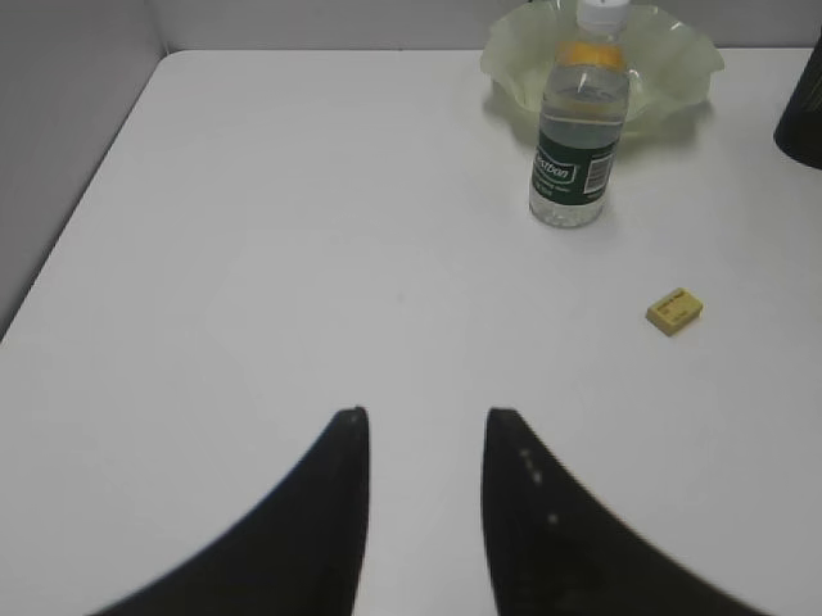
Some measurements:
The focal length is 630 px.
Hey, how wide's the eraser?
1.0 in
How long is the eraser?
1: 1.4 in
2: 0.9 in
1: 1.4 in
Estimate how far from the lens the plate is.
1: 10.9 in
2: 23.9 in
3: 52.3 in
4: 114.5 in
2: 23.9 in
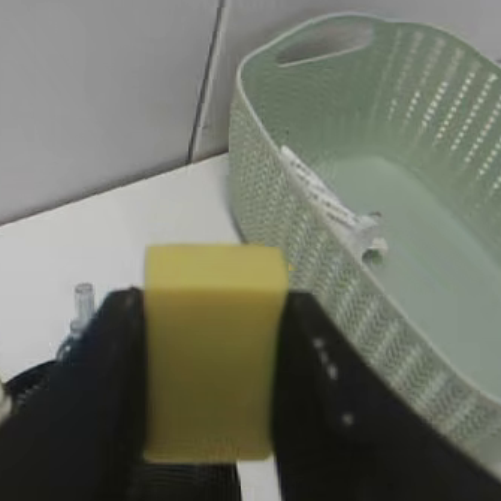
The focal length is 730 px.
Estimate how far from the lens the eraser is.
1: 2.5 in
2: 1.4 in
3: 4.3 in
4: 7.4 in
3: 4.3 in
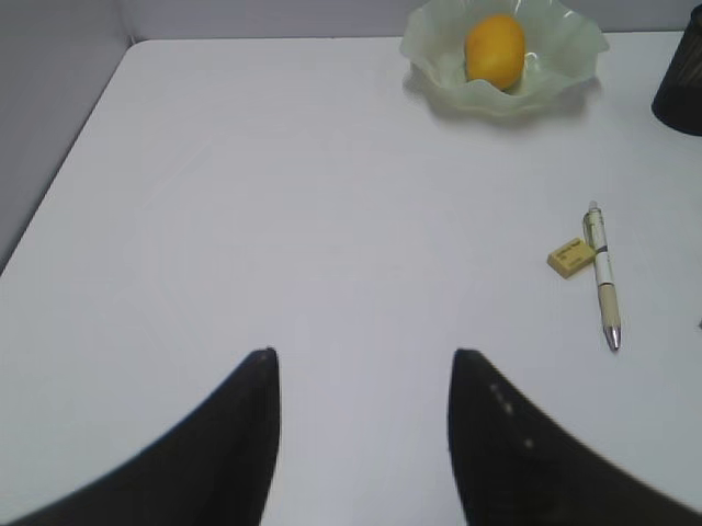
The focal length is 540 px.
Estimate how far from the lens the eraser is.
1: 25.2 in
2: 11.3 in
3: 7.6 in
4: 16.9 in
4: 16.9 in
